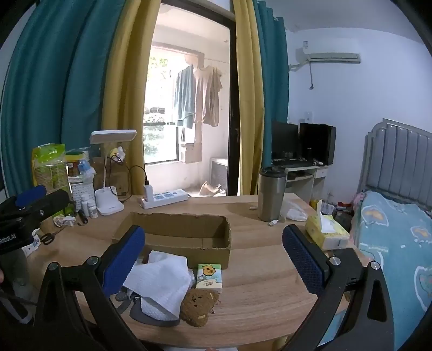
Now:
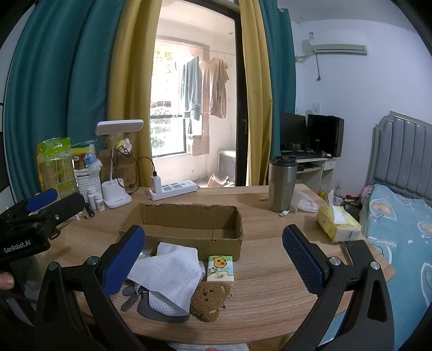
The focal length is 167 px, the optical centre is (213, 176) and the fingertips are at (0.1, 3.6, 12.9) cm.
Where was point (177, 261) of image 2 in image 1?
[168, 268]
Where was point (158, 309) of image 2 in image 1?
[150, 314]
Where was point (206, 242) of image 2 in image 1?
[195, 251]
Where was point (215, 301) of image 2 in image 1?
[204, 306]
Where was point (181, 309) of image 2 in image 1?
[171, 314]
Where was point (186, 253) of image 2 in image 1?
[176, 261]
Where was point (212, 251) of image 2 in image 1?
[202, 260]
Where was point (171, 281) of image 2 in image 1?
[162, 287]
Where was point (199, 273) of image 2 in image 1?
[188, 280]
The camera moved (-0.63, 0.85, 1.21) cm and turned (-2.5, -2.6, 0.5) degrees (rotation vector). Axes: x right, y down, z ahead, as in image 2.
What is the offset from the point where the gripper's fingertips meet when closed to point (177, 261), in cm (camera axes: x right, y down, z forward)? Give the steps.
In image 1: (168, 268)
Lens distortion: too large to triangulate
Depth: about 23.1 cm
Right of the camera: about -5.6 cm
Down from the camera: about 13.1 cm
From the fingertips = (right, down, depth) - fingertips = (-5.6, 13.1, 23.1) - (0.1, 3.6, 12.9) = (-5.7, 9.5, 10.2) cm
Would the fingertips close on that exact spot? no
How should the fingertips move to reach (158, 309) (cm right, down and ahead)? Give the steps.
In image 1: (150, 314)
Lens distortion: too large to triangulate
Depth: about 17.8 cm
Right of the camera: about -8.2 cm
Down from the camera: about 19.6 cm
From the fingertips = (right, down, depth) - fingertips = (-8.2, 19.6, 17.8) - (0.1, 3.6, 12.9) = (-8.3, 16.0, 4.9) cm
Would the fingertips close on that exact spot? no
